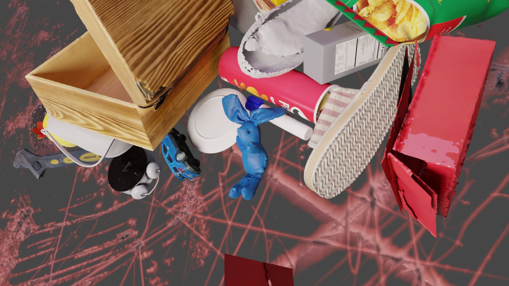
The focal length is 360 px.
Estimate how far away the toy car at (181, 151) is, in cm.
66.5
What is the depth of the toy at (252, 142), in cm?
58.7
